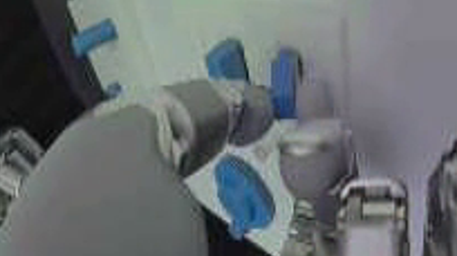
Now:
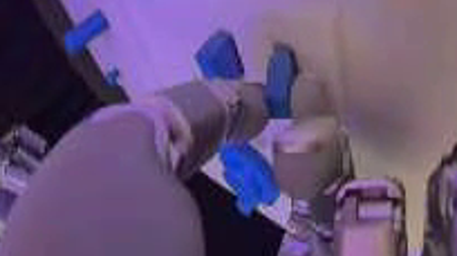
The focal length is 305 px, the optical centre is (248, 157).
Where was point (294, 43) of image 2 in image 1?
[301, 47]
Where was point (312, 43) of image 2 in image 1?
[318, 47]
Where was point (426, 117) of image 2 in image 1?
[422, 121]
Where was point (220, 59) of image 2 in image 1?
[227, 63]
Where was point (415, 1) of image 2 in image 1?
[413, 6]
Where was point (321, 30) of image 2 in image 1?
[327, 35]
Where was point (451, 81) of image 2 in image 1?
[445, 83]
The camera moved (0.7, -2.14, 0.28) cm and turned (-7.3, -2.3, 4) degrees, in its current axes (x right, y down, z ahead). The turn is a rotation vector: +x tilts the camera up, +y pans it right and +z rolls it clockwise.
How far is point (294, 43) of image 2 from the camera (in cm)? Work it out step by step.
Match in image 1: (301, 47)
Lens distortion: too large to triangulate
Depth: about 13.8 cm
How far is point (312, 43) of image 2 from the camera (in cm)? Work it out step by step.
Match in image 1: (318, 47)
Lens distortion: too large to triangulate
Depth: about 13.2 cm
